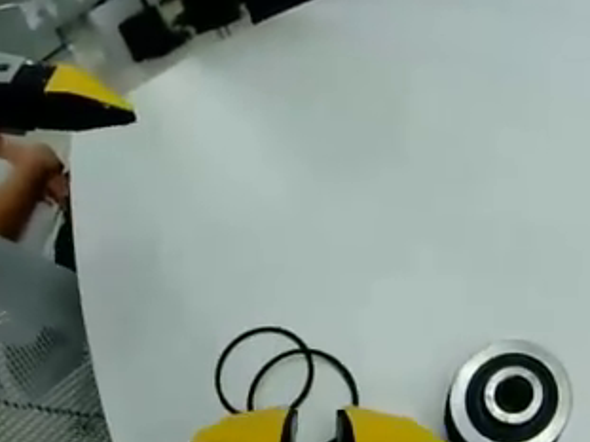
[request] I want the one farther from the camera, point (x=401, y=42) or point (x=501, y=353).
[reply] point (x=401, y=42)
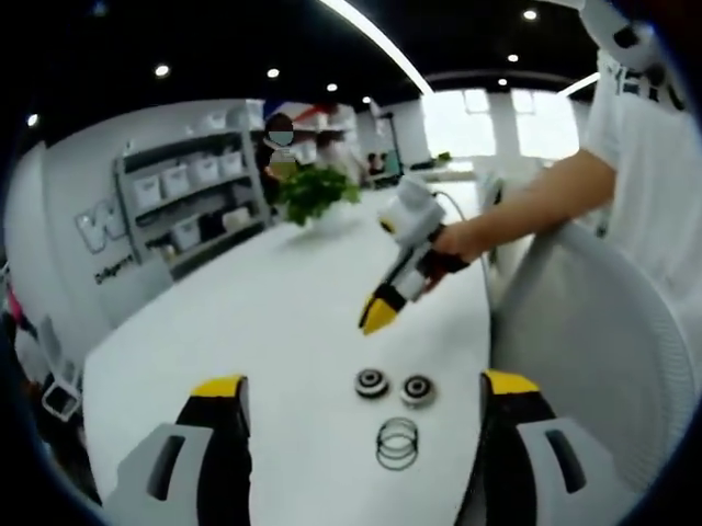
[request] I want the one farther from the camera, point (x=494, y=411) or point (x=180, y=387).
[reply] point (x=180, y=387)
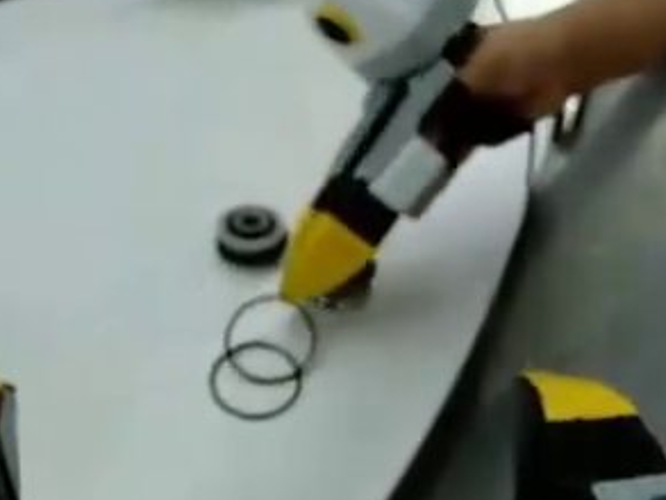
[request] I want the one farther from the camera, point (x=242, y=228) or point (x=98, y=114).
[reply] point (x=98, y=114)
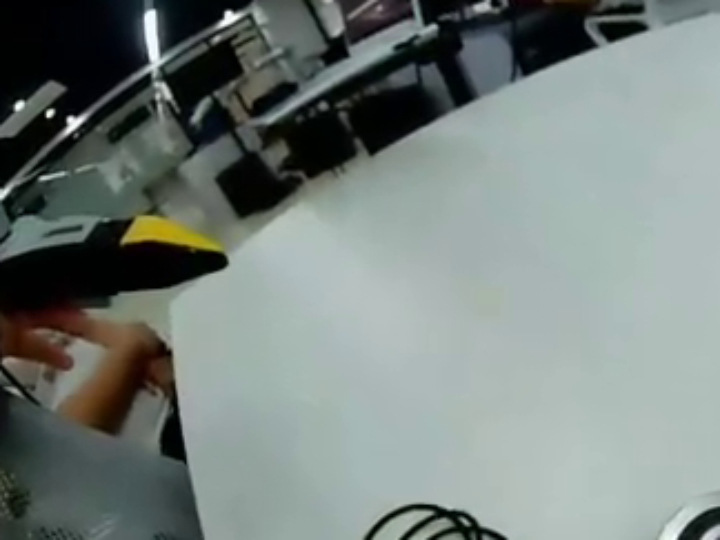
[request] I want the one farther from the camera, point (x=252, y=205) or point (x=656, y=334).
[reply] point (x=252, y=205)
